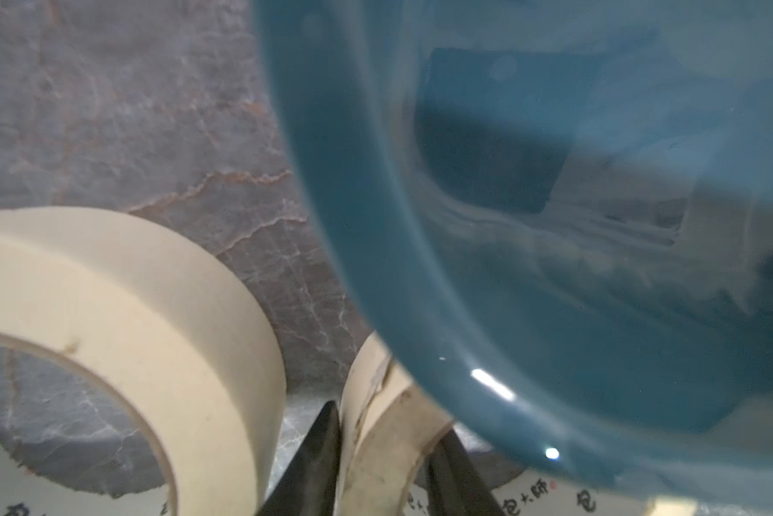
Input: distance from camera to the art tape roll seen at <81, 286>?
Output: The art tape roll seen at <81, 286> sits about 0.056 metres away.
Input: Which one, up or down in the camera frame, makes the tool point straight at the art tape roll seen at <81, 286>?
Output: It's up.
Input: Quick one: lateral offset from the jaws to the art tape roll seen at <81, 286>?
Output: 0.057 metres left or so.
